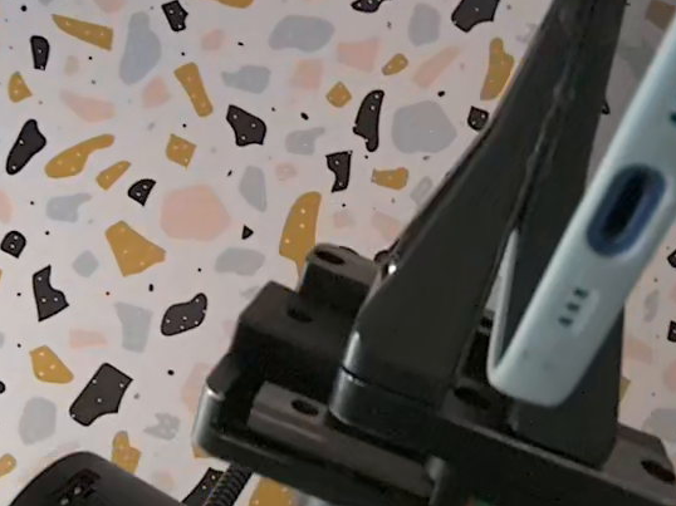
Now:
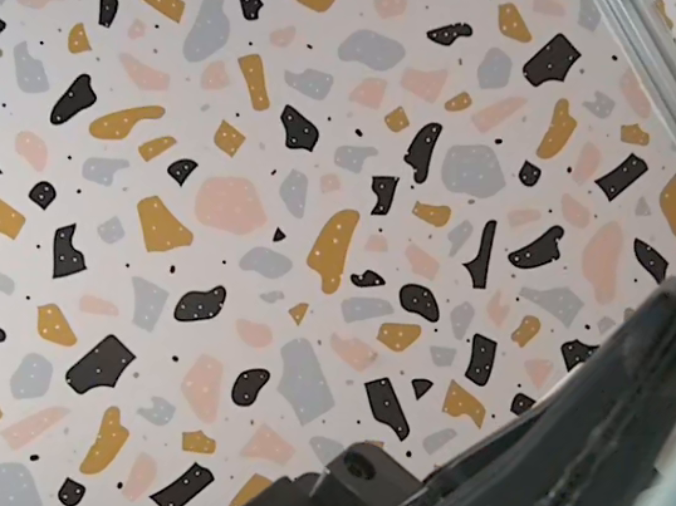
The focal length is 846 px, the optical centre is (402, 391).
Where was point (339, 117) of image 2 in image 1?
[283, 105]
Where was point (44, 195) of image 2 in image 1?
[15, 244]
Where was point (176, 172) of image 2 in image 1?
[136, 194]
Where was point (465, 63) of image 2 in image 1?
[394, 25]
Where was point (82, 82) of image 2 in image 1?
[29, 128]
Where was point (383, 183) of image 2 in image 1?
[337, 159]
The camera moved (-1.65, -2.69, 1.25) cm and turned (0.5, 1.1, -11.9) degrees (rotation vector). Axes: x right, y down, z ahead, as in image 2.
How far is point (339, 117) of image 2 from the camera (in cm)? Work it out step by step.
Same point in image 1: (283, 105)
Lens distortion: small, but non-square pixels can throw off triangulation
Estimated depth ≈ 78.9 cm
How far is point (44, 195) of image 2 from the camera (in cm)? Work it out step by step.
Same point in image 1: (15, 244)
Lens distortion: small, but non-square pixels can throw off triangulation
Estimated depth ≈ 74.1 cm
